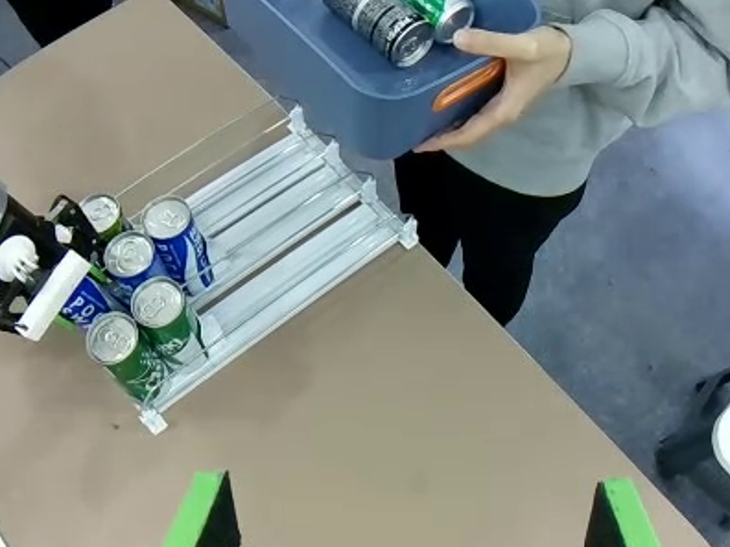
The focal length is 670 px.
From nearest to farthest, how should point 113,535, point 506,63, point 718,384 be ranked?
point 506,63
point 113,535
point 718,384

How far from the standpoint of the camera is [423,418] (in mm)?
696

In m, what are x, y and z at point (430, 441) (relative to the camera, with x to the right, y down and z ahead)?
(0.069, 0.177, 0.685)

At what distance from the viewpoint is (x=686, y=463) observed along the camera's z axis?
1.455 metres

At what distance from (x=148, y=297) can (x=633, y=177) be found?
1739 millimetres

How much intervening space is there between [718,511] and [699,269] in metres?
0.719

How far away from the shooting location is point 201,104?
2.947ft

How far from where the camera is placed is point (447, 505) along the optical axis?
65.3cm

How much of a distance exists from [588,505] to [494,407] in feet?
0.491

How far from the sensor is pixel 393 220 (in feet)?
2.626

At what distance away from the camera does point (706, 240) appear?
6.117 ft

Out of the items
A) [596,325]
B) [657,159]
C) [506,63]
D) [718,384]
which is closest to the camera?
[506,63]

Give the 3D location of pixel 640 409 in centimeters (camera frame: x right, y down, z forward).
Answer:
(72.9, 35.8, 162.7)

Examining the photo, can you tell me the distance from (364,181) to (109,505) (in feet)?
1.609

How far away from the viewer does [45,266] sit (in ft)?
1.655

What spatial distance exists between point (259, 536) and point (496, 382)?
306 millimetres

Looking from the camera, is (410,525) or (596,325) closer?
(410,525)

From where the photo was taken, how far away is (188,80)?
3.018 ft

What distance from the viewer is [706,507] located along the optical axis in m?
1.510

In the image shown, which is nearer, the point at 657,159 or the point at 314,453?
the point at 314,453

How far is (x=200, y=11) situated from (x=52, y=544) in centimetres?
203.1

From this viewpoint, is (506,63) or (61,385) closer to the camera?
(506,63)

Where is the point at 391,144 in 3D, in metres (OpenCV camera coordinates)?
(0.021, -0.106, 0.537)
